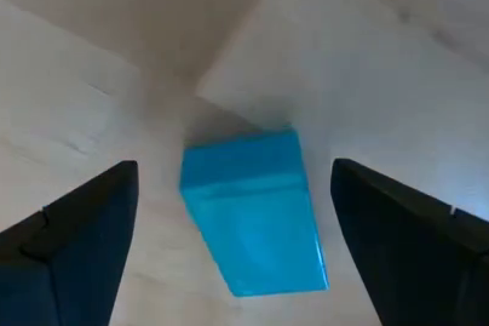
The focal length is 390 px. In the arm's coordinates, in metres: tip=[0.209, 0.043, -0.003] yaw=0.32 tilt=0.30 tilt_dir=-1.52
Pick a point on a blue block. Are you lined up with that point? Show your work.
Blue block: pixel (243, 177)
Going straight down, the gripper lands at: (240, 176)
Gap right in the image ≈ 0.000 m
Gap up in the image ≈ 0.004 m
Image right, in the arm's axes = (cos(yaw), sin(yaw)) = (cos(0.32), sin(0.32)) = (0.949, 0.315)
Image up, in the arm's axes = (-sin(yaw), cos(yaw)) = (-0.315, 0.949)
Move = gap right · image right + gap up · image up = 0.000 · (0.949, 0.315) + 0.004 · (-0.315, 0.949) = (-0.001, 0.004) m
New position = tip + move = (0.209, 0.043) + (-0.001, 0.004) = (0.208, 0.047) m
Distance to move = √((-0.001)² + 0.004²) = 0.004 m
Lined up (within 0.02 m)? 0.004 < 0.02, so yes
